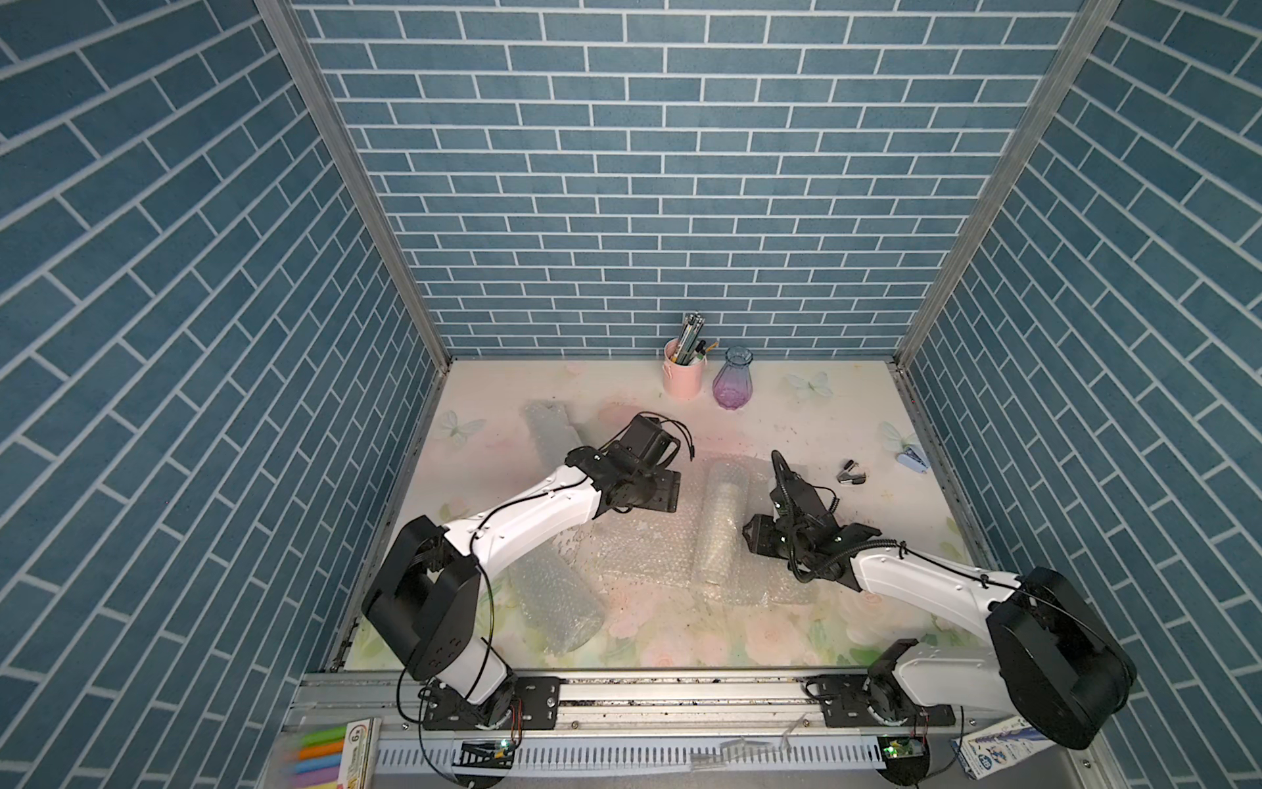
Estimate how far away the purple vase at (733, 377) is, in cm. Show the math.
Actual size ≈ 15.2 cm
Edges: (733, 344), (733, 410)
Size in the image = 410 - 344 = 66 px
Focal length ≈ 480 px
Depth = focal length × actual size / size in the image = 480 × 15.2 / 66 = 110.5 cm
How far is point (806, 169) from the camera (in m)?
0.903
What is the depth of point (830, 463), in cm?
103.7
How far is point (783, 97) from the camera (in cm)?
81.0
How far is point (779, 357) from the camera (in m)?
1.272
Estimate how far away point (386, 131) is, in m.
0.848
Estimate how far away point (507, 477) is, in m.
1.026
